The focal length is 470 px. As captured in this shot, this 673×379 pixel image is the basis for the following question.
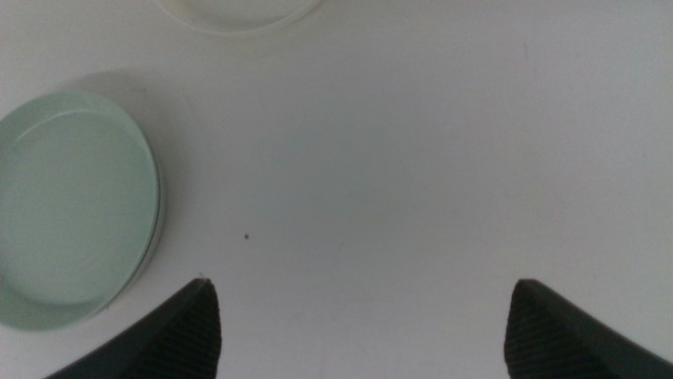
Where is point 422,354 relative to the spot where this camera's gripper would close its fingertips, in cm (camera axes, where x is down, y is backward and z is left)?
(7.3, -19.0, -5.3)

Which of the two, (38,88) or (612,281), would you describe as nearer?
(612,281)

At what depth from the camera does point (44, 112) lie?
1.329 feet

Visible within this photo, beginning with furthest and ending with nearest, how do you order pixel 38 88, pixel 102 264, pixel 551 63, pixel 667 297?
1. pixel 38 88
2. pixel 102 264
3. pixel 551 63
4. pixel 667 297

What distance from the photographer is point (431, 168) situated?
33.4 centimetres

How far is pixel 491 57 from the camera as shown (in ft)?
1.123

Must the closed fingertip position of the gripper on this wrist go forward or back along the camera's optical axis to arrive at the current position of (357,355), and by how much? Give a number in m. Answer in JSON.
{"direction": "forward", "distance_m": 0.198}

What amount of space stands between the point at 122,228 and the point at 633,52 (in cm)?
38.9

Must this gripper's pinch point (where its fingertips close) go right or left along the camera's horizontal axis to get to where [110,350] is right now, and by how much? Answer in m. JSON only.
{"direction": "left", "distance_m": 0.045}

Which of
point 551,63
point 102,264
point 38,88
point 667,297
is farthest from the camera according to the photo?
point 38,88

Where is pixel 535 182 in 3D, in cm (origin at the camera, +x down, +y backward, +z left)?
(-0.6, -31.7, -13.7)

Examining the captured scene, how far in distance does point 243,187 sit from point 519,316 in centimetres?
27.4

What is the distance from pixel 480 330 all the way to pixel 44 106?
1.265 ft

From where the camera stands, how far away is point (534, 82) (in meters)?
0.331

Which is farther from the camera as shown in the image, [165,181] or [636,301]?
[165,181]

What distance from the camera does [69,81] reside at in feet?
1.365

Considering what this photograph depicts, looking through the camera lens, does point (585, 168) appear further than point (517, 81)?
No

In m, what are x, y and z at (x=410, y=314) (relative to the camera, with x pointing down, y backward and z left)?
(0.081, -0.316, -0.054)

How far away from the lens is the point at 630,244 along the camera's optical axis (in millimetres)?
297

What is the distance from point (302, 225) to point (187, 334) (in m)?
0.246

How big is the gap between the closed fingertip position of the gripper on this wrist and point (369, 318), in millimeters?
210

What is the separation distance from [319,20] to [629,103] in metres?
0.229

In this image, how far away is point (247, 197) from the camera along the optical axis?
35.7 cm

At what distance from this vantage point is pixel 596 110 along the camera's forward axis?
1.046ft

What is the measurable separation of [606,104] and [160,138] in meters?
0.327

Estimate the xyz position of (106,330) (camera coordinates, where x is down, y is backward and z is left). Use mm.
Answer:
(103, -358, 167)

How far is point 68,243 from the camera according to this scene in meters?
0.376
